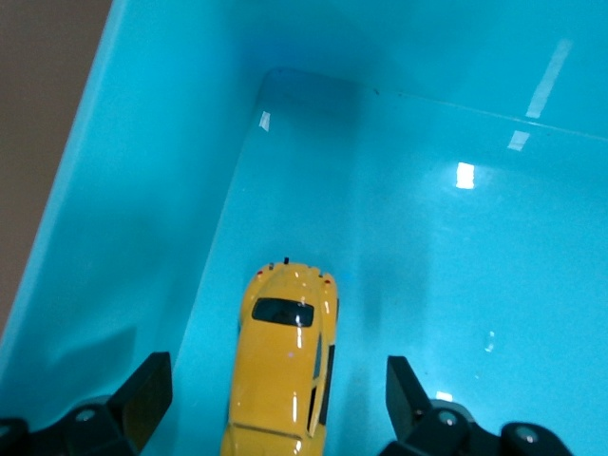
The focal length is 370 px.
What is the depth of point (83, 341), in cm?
12.4
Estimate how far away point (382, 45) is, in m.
0.164
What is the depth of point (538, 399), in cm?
17.2
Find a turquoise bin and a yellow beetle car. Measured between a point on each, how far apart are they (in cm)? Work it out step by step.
Turquoise bin: pixel (406, 147), depth ≈ 19.1 cm
Yellow beetle car: pixel (281, 377), depth ≈ 15.3 cm
Gap across the image ≈ 12.2 cm
Depth gap = 19.1 - 15.3 = 3.8 cm
Distance = sqrt(gap across the image^2 + depth gap^2) = sqrt(12.2^2 + 3.8^2) = 12.8 cm
